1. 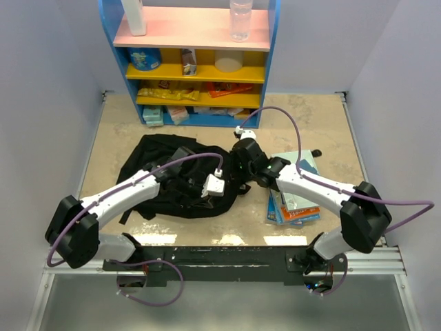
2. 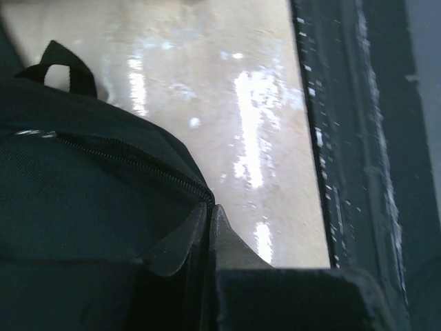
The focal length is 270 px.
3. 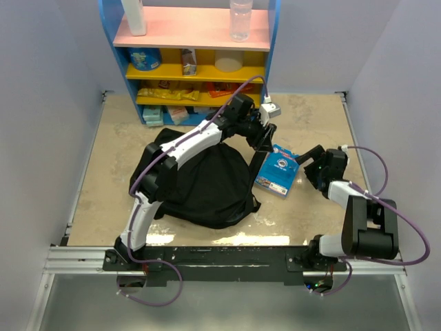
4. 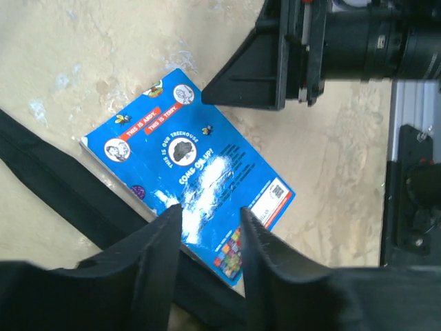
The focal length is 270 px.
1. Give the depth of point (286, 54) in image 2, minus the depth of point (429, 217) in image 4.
-0.147 meters
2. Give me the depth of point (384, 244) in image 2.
about 0.256 meters
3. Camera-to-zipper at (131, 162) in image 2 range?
about 0.205 meters
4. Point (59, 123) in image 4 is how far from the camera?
about 0.254 meters
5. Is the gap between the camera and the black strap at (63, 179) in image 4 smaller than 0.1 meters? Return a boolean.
false
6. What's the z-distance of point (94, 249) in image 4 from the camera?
about 0.248 meters
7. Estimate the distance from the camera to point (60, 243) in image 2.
about 0.206 meters
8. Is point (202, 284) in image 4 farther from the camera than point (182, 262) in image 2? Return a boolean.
true
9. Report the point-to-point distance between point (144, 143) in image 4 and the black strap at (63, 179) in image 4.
about 0.081 meters
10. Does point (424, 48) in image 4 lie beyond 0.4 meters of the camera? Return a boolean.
false
